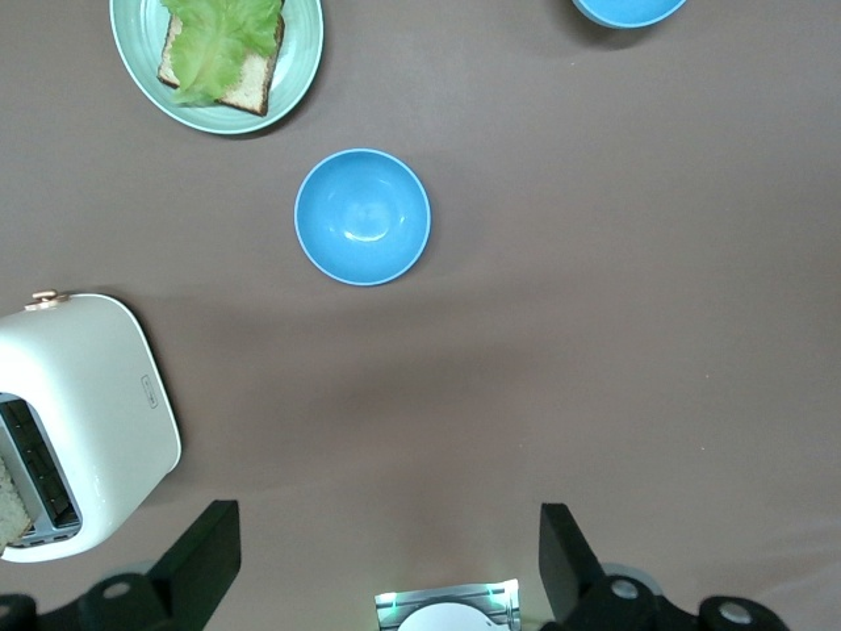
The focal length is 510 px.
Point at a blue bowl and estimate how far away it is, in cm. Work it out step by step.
Location: (363, 217)
Opposite edges: (295, 216), (430, 216)
Apparent size = 430 − 295 = 135 px
Real size ≈ 13.7 cm
Depth = focal length × real size ÷ apparent size = 510 × 13.7 ÷ 135 = 51.8 cm
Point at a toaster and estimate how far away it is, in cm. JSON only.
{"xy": [88, 433], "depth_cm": 46.0}
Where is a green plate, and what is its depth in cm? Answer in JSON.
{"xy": [138, 20], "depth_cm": 49.0}
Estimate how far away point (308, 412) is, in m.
0.618
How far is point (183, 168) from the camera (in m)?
0.539
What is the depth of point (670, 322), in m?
0.597
